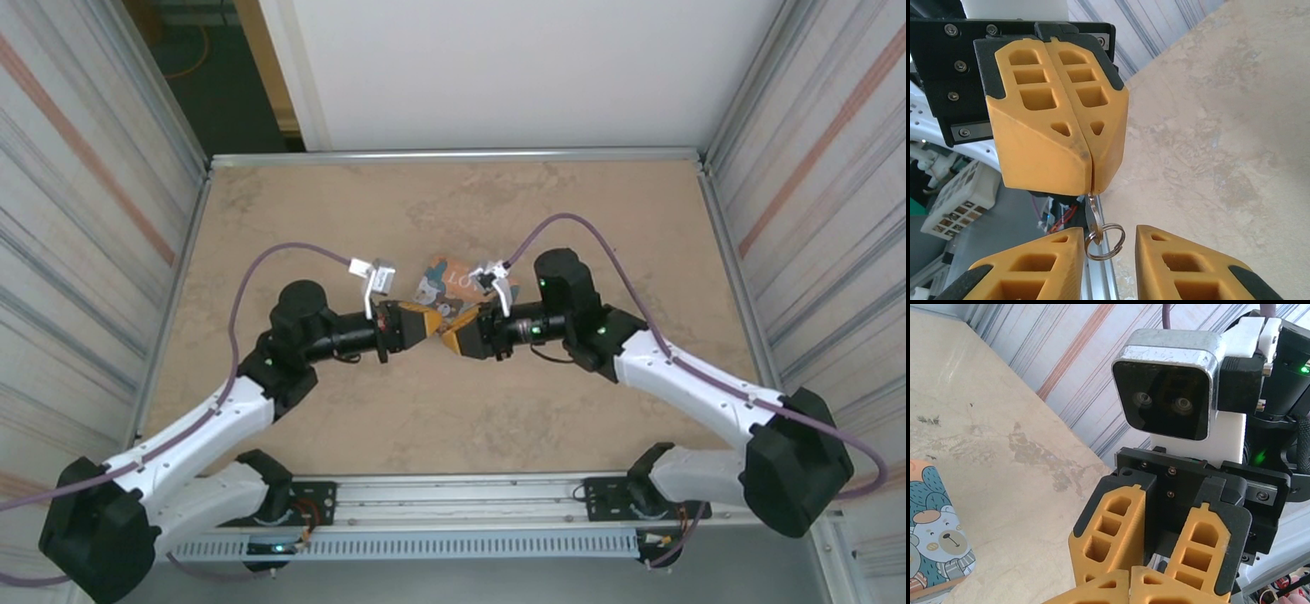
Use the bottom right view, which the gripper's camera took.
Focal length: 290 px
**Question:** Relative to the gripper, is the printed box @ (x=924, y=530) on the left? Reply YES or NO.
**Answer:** YES

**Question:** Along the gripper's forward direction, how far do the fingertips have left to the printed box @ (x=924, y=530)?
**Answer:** 12.3 cm

